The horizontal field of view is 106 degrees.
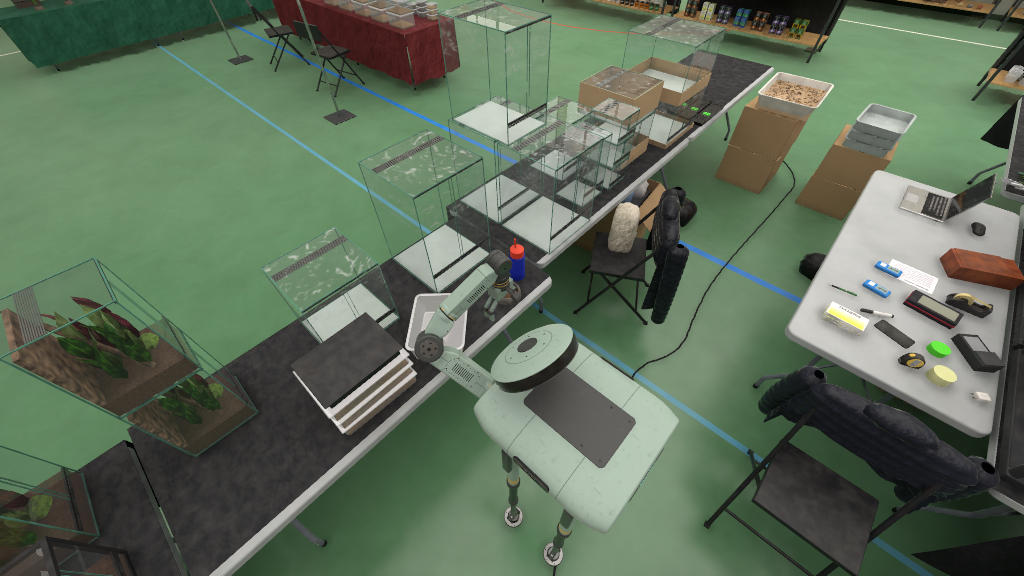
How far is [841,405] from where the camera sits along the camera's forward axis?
1.51 meters

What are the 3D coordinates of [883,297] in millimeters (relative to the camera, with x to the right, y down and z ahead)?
(1882, 48, 1967)

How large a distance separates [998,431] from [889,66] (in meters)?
6.62

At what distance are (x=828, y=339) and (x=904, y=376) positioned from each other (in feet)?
0.98

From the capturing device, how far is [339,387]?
1410mm

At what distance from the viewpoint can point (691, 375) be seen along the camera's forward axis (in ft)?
8.28

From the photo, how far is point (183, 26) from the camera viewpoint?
22.359 feet

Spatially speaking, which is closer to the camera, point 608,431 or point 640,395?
point 608,431

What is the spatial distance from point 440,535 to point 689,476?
136.5 centimetres

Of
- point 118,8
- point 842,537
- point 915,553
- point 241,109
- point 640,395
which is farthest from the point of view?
point 118,8

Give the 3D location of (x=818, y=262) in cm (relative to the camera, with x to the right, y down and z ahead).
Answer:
(233.5, -19.4, 295.7)

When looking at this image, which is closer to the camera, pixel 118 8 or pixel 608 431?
pixel 608 431

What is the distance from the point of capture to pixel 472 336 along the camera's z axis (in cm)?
187.0

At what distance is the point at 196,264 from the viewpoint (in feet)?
10.73

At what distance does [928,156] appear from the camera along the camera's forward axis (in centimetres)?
411.4

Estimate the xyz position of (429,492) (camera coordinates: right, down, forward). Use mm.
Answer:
(-447, 1108, 2103)

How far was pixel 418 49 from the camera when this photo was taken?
194.60 inches

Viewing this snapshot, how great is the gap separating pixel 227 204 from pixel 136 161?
163.5 cm

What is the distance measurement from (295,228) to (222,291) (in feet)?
2.65

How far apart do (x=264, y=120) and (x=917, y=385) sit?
20.988 ft

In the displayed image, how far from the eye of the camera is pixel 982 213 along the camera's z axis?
2.38 metres

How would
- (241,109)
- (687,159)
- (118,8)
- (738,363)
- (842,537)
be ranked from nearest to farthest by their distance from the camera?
1. (842,537)
2. (738,363)
3. (687,159)
4. (241,109)
5. (118,8)

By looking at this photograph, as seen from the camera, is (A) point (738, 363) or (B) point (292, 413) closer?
(B) point (292, 413)
